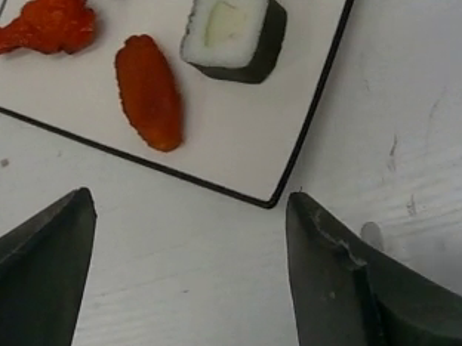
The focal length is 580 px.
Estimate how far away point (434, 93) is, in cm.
25.7
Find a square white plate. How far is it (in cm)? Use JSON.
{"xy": [245, 129], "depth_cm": 27.8}
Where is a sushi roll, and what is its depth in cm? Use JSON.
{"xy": [234, 36], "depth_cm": 26.6}
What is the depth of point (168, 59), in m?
0.31
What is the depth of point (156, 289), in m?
0.30
